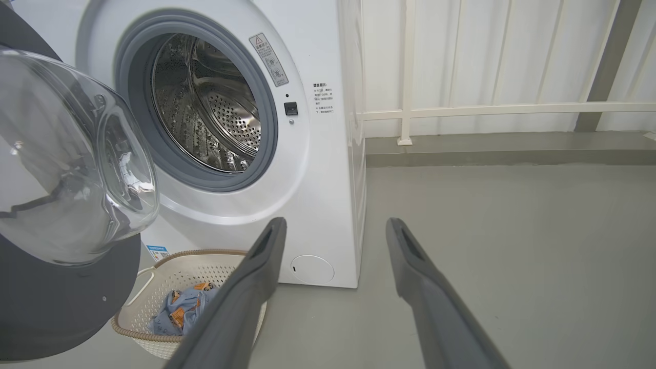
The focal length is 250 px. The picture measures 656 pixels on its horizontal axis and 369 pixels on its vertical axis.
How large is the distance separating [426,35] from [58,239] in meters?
1.218

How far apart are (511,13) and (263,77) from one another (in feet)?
3.403

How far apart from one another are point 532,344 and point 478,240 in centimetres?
30.4

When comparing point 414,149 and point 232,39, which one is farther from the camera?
point 414,149

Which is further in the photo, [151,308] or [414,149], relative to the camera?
[414,149]

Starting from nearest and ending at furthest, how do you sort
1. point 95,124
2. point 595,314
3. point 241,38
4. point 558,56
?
point 95,124 < point 241,38 < point 595,314 < point 558,56

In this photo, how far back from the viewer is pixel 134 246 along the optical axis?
422 millimetres

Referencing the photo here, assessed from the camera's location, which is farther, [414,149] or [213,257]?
[414,149]

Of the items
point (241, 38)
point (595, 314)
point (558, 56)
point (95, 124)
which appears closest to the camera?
point (95, 124)

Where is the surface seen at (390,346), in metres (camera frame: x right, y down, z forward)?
(0.126, 0.324, 0.494)

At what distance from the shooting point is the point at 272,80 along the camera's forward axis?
407mm

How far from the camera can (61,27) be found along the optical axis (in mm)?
410

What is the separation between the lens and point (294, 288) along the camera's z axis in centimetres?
64.4

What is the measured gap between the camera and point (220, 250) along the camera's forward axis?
612 millimetres

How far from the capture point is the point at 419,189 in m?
1.007

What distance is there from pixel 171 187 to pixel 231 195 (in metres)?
0.144

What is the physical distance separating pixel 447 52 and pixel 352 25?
77.0 cm

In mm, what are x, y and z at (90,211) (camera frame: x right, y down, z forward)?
(-273, 33, 283)

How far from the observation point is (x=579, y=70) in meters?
0.959

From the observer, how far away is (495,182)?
3.254 ft

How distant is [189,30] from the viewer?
384 millimetres

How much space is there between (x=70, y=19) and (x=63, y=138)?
306mm

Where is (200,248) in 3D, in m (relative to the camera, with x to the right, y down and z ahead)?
(-0.315, 0.164, 0.627)
